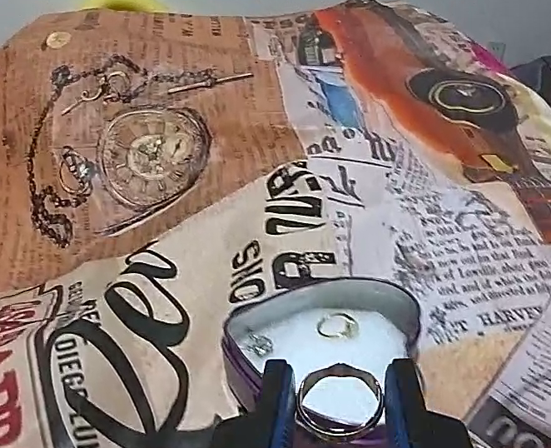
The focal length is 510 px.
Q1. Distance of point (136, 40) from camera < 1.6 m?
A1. yes

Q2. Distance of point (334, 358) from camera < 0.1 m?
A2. no

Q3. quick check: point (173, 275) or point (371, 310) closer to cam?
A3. Point (371, 310) is closer.

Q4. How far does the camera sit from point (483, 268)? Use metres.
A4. Roughly 0.313 m.

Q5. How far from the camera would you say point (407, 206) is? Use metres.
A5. Roughly 0.358 m from the viewpoint.

